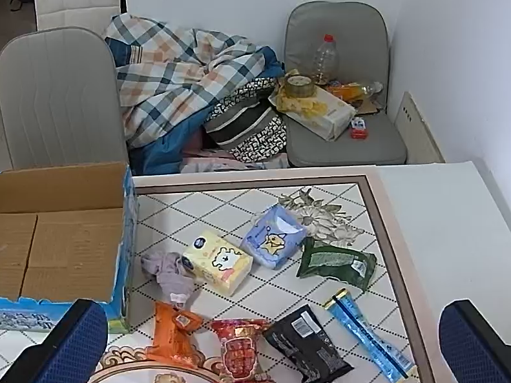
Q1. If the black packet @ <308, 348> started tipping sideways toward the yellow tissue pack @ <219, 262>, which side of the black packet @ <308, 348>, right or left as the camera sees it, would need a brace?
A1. left

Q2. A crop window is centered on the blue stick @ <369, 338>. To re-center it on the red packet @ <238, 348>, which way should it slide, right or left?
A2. left

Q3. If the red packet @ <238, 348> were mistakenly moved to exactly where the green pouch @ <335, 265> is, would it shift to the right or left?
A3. right

